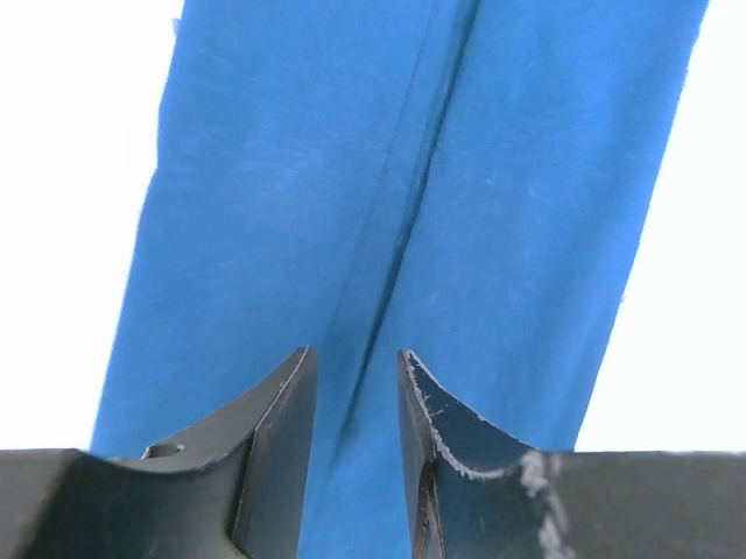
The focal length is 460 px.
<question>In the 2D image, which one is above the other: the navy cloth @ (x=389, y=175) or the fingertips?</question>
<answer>The navy cloth @ (x=389, y=175) appears above the fingertips in the 2D image.</answer>
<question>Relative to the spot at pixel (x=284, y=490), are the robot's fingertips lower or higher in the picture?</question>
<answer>In the picture, the robot's fingertips appear higher than the spot at pixel (x=284, y=490).</answer>
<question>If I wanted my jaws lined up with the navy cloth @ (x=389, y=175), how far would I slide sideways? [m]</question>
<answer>Roughly 0.012 metres to the right.</answer>
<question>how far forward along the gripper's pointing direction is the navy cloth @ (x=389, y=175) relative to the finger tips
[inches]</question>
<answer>2.0 inches along the approach axis.</answer>
